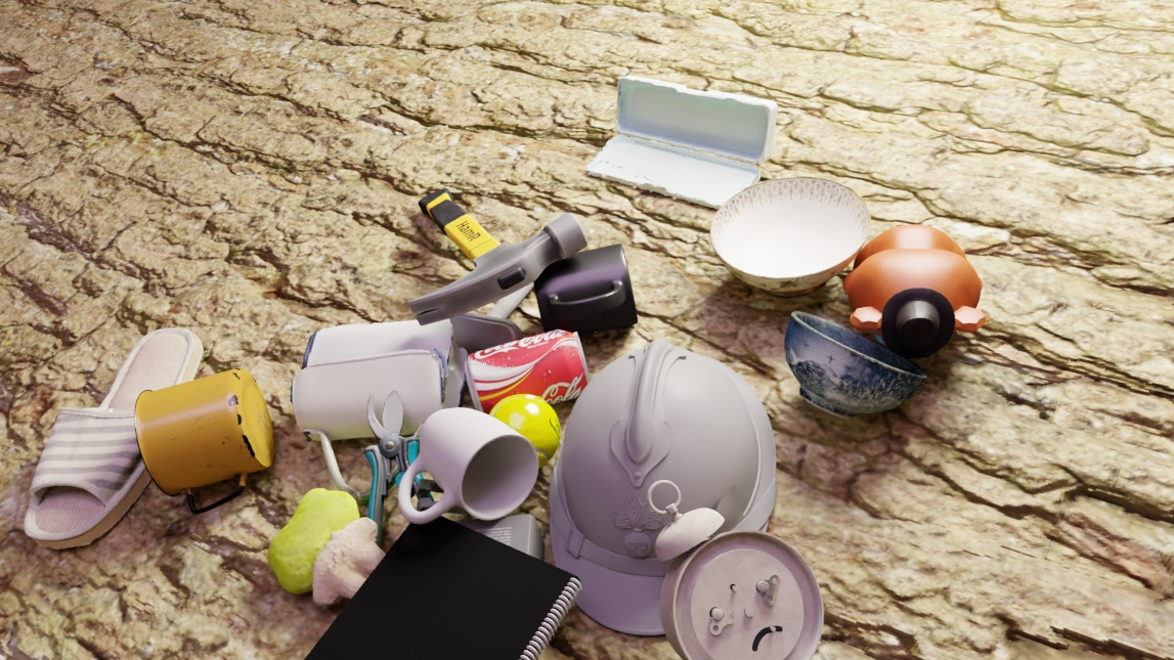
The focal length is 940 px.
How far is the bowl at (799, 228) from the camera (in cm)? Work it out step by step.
Opposite edges: (710, 233), (868, 233)
Actual size ≈ 14.9 cm
Apparent size = 868 − 710 = 158 px
Depth = focal length × actual size ÷ apparent size = 940 × 14.9 ÷ 158 = 88.6 cm
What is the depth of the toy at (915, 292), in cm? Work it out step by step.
Opposite edges: (844, 288), (981, 288)
Actual size ≈ 11.6 cm
Apparent size = 981 − 844 = 137 px
Depth = focal length × actual size ÷ apparent size = 940 × 11.6 ÷ 137 = 79.6 cm
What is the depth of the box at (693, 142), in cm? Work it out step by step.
Opposite edges: (616, 113), (769, 154)
Actual size ≈ 17.5 cm
Apparent size = √((769 − 616)² + (154 − 113)²) = 158 px
Depth = focal length × actual size ÷ apparent size = 940 × 17.5 ÷ 158 = 104.1 cm
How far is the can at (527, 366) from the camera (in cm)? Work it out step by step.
Opposite edges: (468, 390), (585, 359)
Actual size ≈ 10.9 cm
Apparent size = √((585 − 468)² + (390 − 359)²) = 121 px
Depth = focal length × actual size ÷ apparent size = 940 × 10.9 ÷ 121 = 84.7 cm
